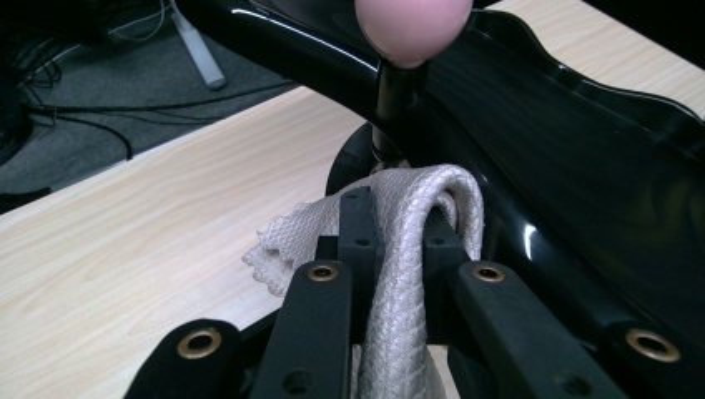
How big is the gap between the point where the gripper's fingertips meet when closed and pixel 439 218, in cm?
2.3

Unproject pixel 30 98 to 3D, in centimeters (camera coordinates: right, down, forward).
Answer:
(-116.2, -36.5, 129.6)

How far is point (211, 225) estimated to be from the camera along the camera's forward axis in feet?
1.131

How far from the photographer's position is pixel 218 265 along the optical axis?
12.77 inches

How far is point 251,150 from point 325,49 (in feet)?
0.909

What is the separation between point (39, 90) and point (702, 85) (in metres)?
1.834

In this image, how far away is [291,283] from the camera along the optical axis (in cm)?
7.1

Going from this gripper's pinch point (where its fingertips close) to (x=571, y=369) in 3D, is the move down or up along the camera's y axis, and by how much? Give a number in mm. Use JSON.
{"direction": "down", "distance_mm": 17}

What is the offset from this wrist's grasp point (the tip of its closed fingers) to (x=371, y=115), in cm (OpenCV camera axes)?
(-0.3, -3.6, 0.9)

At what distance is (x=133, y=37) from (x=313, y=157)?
1528 mm

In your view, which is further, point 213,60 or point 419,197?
point 213,60

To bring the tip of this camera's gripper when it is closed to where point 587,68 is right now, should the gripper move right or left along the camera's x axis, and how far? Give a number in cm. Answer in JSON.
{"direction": "right", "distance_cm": 29.0}

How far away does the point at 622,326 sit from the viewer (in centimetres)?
6.1

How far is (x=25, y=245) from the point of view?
336 millimetres

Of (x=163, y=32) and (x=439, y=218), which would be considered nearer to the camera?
(x=439, y=218)

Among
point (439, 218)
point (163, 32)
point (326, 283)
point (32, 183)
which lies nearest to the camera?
point (326, 283)

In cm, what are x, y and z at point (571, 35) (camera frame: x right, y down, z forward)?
(30.0, -22.5, 48.9)

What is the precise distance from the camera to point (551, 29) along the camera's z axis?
19.59 inches

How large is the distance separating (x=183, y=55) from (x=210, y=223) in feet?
4.374

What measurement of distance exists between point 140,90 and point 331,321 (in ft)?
5.064

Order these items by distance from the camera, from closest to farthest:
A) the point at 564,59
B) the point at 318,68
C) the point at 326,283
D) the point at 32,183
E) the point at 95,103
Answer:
the point at 326,283 → the point at 318,68 → the point at 564,59 → the point at 32,183 → the point at 95,103

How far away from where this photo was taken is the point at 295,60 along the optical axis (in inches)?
5.33

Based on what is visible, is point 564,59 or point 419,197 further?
point 564,59

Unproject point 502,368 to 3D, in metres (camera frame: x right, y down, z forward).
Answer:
(0.023, 0.026, 0.055)

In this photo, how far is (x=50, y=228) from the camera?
0.346 meters

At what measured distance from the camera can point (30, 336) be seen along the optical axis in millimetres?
294
